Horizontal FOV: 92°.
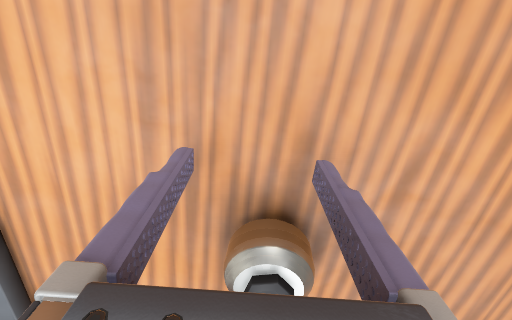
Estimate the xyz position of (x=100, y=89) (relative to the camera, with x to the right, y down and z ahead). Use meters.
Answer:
(-0.109, -0.049, 0.175)

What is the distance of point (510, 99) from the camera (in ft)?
0.530

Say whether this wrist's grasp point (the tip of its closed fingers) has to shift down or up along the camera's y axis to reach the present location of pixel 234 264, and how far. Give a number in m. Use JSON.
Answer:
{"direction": "down", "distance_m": 0.070}

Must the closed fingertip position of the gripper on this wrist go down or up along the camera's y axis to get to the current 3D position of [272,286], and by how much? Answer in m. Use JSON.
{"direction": "down", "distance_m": 0.080}

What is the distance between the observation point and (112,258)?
76 mm

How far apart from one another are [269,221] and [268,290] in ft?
0.158

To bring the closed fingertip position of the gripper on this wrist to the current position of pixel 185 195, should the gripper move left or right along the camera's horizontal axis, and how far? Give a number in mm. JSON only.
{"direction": "left", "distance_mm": 58}

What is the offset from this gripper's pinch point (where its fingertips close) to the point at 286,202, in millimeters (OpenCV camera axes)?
(26, 31, 36)

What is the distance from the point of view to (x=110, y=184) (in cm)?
20.7

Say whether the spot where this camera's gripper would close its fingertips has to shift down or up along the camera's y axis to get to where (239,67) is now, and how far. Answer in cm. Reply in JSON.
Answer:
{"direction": "up", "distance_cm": 6.4}

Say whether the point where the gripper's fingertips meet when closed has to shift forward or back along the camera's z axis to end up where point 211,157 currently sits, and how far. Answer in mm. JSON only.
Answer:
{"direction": "forward", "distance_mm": 23}

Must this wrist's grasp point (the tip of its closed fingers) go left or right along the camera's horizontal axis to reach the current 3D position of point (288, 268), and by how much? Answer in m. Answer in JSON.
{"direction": "right", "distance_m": 0.023}

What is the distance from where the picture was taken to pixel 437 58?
15.4 cm

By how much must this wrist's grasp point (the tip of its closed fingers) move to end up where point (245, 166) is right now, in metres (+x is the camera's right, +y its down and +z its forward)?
(-0.007, 0.002, 0.025)

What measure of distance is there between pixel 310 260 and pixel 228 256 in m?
0.060

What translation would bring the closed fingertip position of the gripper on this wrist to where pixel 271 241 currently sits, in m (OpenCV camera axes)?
(0.012, 0.053, 0.006)

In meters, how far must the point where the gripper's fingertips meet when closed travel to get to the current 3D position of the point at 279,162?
0.029

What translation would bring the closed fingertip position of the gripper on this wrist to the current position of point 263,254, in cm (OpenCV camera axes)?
(0.6, 6.1, 0.2)

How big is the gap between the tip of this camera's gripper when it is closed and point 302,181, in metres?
0.048

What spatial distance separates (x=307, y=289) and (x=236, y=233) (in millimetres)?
66
